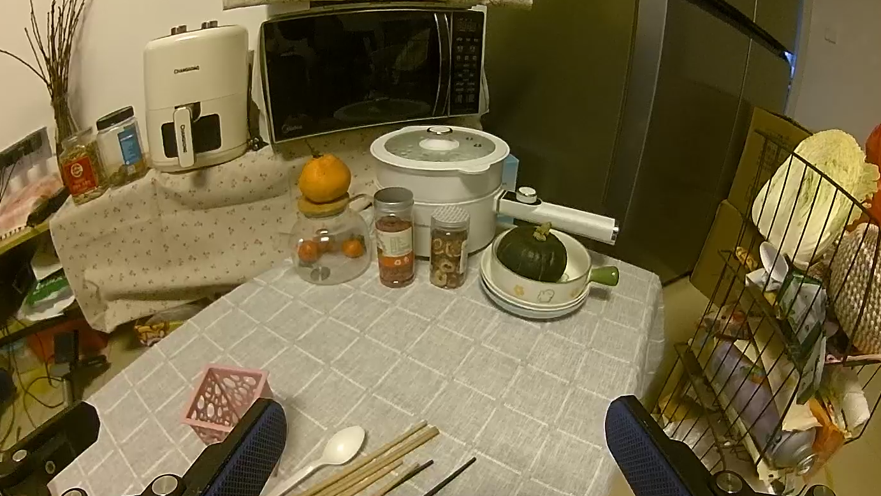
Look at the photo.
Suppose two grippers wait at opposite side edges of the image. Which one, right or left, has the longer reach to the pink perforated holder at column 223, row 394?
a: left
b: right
b

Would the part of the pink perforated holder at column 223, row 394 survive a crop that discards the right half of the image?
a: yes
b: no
a

